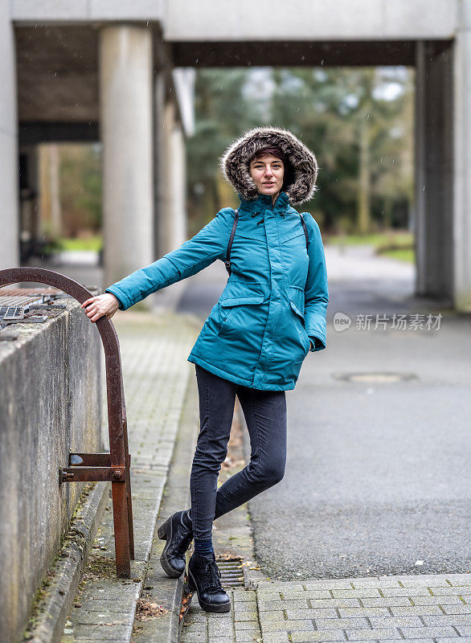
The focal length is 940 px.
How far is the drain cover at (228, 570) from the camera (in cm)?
467.6
